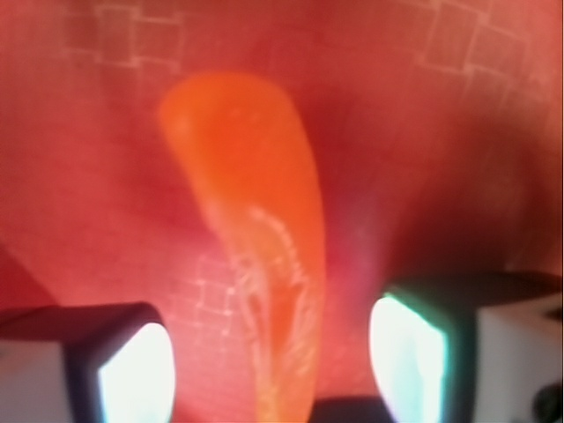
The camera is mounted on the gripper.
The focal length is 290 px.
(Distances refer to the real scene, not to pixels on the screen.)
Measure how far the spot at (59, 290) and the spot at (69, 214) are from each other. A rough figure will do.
approximately 3 cm
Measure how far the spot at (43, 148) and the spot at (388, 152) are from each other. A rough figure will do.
approximately 8 cm
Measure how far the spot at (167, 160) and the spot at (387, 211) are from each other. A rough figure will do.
approximately 5 cm
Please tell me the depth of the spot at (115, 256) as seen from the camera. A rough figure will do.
approximately 7 cm
